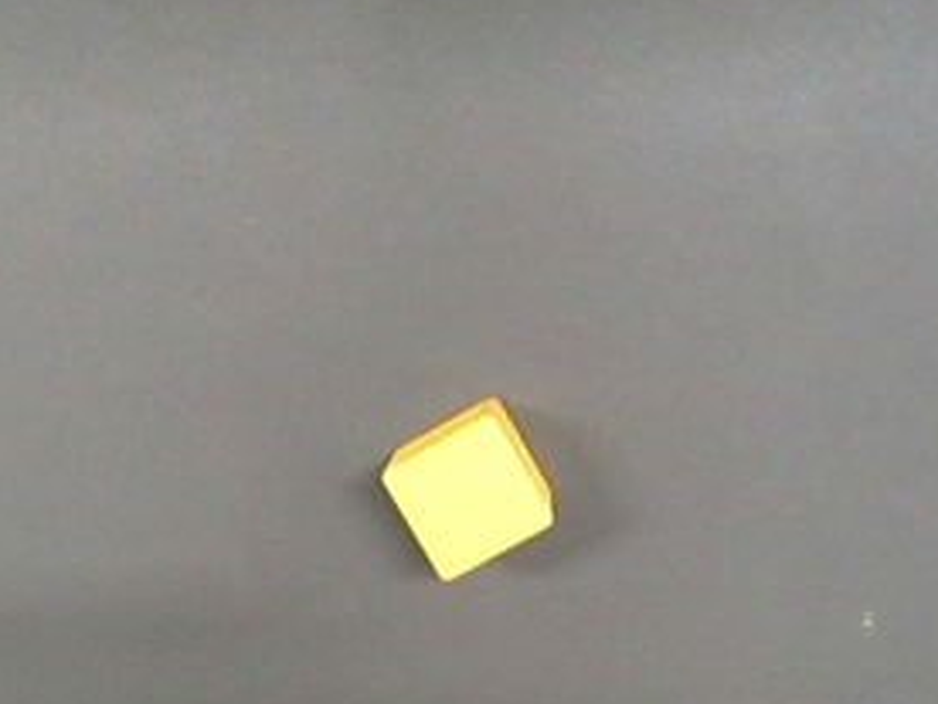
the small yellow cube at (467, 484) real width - 5 centimeters.
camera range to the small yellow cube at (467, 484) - 52 centimeters.
